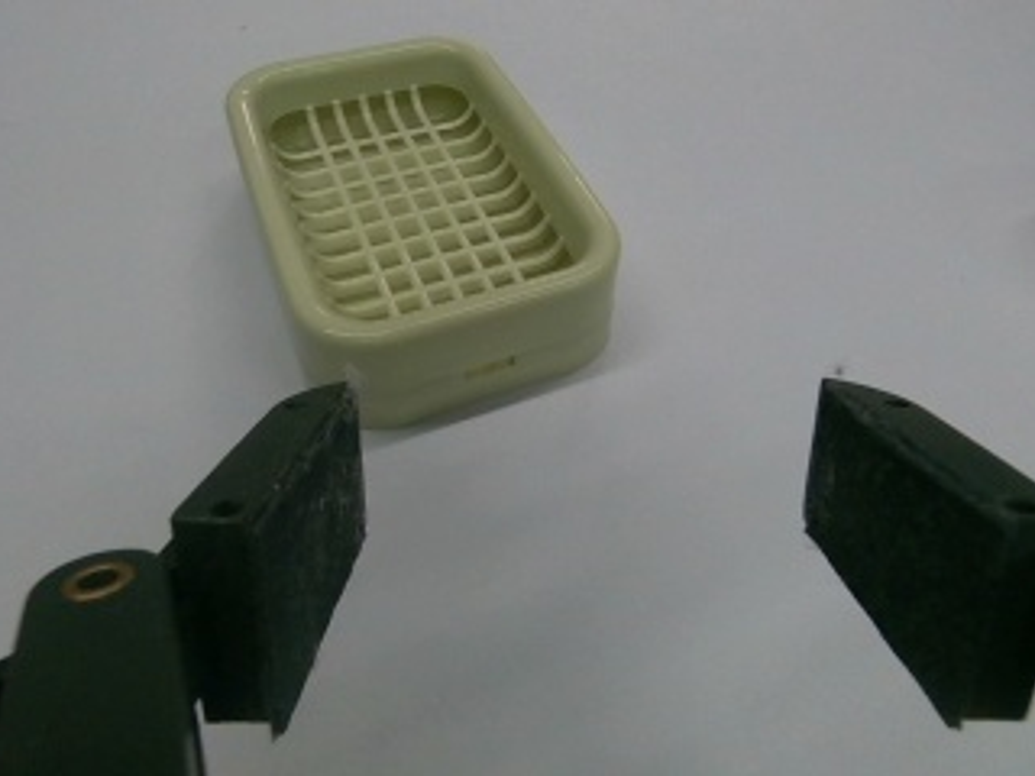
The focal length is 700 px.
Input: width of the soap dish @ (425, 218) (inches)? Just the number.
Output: 3.3
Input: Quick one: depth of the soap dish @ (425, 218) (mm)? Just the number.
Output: 205
